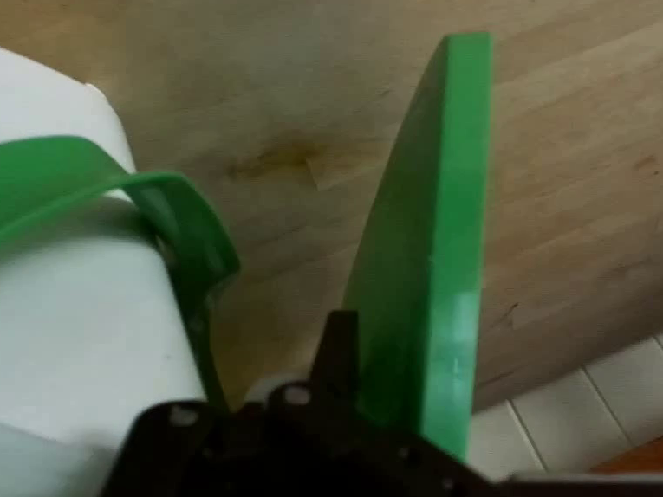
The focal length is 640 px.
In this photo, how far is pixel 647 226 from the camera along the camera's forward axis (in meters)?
0.417

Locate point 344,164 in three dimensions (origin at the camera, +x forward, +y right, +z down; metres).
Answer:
(0.302, 0.007, -0.040)

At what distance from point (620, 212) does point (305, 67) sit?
0.804 feet

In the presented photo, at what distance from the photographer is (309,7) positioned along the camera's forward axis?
0.242 m

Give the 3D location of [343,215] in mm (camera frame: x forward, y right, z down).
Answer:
(326, 7, -17)

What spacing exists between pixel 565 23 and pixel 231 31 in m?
0.147

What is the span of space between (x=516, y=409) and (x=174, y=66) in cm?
47.9

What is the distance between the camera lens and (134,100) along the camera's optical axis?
251 mm

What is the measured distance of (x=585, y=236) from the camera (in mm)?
404

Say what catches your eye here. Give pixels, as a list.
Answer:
- green handle [5, 187]

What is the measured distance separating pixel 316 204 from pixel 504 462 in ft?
1.255

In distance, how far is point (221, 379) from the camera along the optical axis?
40.3 centimetres

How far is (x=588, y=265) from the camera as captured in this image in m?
0.432

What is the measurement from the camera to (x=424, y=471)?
0.087 m

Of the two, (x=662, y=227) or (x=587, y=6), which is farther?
(x=662, y=227)

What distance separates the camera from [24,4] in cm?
21.8

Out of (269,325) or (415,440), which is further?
(269,325)

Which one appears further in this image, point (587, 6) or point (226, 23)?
point (587, 6)
